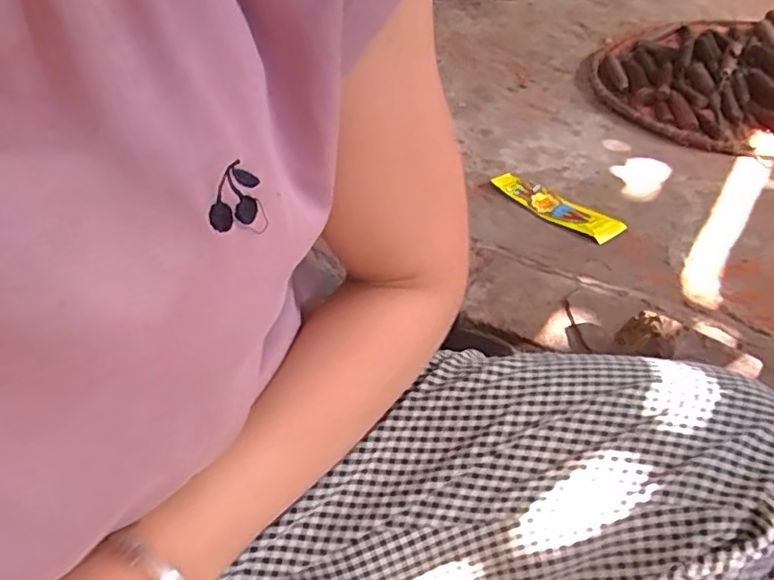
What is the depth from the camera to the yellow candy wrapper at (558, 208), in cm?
76.2
